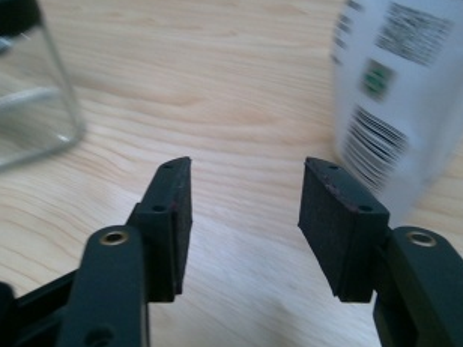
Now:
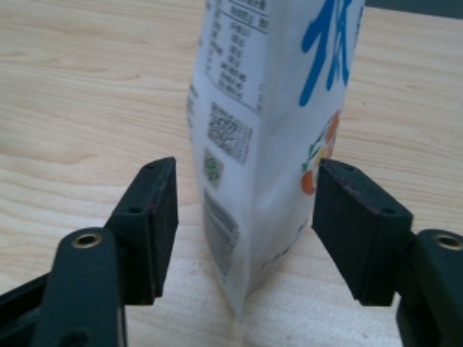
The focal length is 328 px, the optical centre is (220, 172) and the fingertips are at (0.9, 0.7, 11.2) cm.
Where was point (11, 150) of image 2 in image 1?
[125, 93]
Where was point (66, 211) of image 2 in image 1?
[186, 144]
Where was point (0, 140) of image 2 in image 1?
[114, 85]
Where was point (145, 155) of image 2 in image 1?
[253, 100]
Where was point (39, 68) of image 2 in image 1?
[139, 26]
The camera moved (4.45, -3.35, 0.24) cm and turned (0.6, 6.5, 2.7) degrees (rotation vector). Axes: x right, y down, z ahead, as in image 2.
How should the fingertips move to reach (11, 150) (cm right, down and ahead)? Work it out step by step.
Same point in image 1: (125, 93)
Lens distortion: small
With the camera's turn undone = (125, 93) rotated by (-0.6, -6.5, -2.7) degrees = (80, 99)
Shift in x = 80 - 11 = 69 px
Pixels from centre = 80 - 220 = -140 px
Depth = (focal length · move right - pixels from centre · move ahead) / shift = (328 · 4.45 - (-140) · 0.24) / 69 = (1459.6 - (-33.6)) / 69 = 1493.2 / 69 = 21.6 cm
Right of the camera = (x - centre x) · depth / focal length = (11 - 220) · 21.6 / 328 = -13.8 cm
Down from the camera = (y - centre y) · depth / focal length = (150 - 172) · 21.6 / 328 = -1.4 cm
Offset = (right, down, depth) - fingertips = (-13.8, -1.4, 21.6) - (0.9, 0.7, 11.2) = (-14.7, -2.1, 10.4) cm
Is that point where the fingertips would close? no
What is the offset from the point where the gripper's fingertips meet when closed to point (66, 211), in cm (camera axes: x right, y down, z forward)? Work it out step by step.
Same point in image 1: (186, 144)
Lens distortion: small
With the camera's turn undone = (186, 144) rotated by (-0.6, -6.5, -2.7) degrees = (147, 150)
Shift in x = 147 - 66 = 81 px
Pixels from centre = 147 - 220 = -73 px
Depth = (focal length · move right - pixels from centre · move ahead) / shift = (328 · 4.45 - (-73) · 0.24) / 81 = (1459.6 - (-17.52)) / 81 = 1477.12 / 81 = 18.2 cm
Right of the camera = (x - centre x) · depth / focal length = (66 - 220) · 18.2 / 328 = -8.5 cm
Down from the camera = (y - centre y) · depth / focal length = (211 - 172) · 18.2 / 328 = 2.2 cm
Offset = (right, down, depth) - fingertips = (-8.5, 2.2, 18.2) - (0.9, 0.7, 11.2) = (-9.4, 1.5, 7.0) cm
Is that point where the fingertips would close? no
